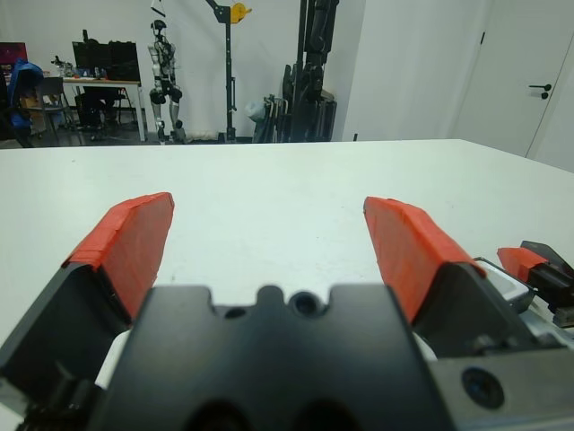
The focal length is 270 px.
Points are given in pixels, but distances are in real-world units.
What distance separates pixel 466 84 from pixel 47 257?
3.436 meters

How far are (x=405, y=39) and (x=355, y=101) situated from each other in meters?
0.622

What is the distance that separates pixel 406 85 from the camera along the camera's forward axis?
97.37 inches

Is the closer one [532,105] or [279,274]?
[279,274]

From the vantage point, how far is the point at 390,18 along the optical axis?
7.133 ft

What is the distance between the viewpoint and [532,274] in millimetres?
210

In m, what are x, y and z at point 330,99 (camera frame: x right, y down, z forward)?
(0.581, -1.224, 2.594)

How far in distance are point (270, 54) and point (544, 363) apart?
291.4 centimetres

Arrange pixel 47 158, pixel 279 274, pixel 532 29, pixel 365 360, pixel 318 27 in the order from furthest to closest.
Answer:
1. pixel 532 29
2. pixel 318 27
3. pixel 47 158
4. pixel 279 274
5. pixel 365 360

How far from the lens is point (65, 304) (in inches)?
2.62

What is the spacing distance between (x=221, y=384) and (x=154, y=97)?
267.8cm

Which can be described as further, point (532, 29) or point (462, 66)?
point (462, 66)

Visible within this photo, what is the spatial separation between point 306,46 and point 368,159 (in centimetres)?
121.9

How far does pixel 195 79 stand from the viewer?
2438 mm

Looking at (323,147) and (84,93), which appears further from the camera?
(84,93)

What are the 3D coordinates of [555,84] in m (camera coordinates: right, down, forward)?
(2.137, -1.060, 1.910)

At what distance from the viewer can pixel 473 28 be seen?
91.90 inches

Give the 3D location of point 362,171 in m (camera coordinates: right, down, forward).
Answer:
(0.174, -0.102, 0.506)

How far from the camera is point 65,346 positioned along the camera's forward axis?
0.214ft

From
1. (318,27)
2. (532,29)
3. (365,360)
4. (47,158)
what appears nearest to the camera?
(365,360)

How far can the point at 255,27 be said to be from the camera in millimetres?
2352

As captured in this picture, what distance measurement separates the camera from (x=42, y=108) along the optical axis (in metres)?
2.400

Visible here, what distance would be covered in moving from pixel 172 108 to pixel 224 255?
2480 millimetres
